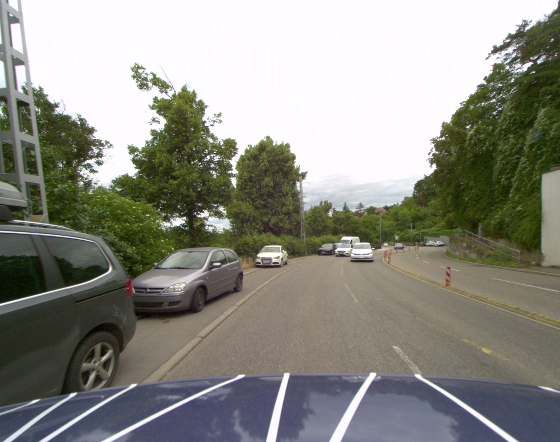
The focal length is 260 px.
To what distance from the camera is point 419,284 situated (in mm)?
9576

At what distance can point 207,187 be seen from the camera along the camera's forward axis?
14.9m

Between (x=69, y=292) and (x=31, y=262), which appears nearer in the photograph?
(x=31, y=262)

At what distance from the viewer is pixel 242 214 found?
28.1 meters

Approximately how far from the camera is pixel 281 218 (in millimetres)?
28440

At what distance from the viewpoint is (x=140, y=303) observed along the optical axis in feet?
16.1

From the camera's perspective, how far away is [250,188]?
1137 inches

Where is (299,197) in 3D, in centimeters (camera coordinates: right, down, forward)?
(232, -267, 3057)

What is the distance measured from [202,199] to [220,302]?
29.4 ft

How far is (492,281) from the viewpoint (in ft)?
33.6

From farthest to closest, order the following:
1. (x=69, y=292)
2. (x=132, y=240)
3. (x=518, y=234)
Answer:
1. (x=518, y=234)
2. (x=132, y=240)
3. (x=69, y=292)

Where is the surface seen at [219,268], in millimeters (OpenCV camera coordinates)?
(-1625, 1286, 6873)

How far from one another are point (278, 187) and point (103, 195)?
21.7 m

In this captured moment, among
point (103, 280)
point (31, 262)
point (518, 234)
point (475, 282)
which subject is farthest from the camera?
point (518, 234)

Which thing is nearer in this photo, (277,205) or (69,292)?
(69,292)

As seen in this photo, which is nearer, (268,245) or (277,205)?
(268,245)

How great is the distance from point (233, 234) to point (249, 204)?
36.6 ft

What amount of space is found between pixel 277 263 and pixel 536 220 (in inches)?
593

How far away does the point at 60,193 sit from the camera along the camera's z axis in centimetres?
543

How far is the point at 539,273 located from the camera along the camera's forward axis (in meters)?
11.8

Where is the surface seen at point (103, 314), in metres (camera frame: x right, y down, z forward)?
(-1.83, 0.98, 2.63)

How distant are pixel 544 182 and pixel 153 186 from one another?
70.4 feet

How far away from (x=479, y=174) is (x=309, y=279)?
21.5 metres
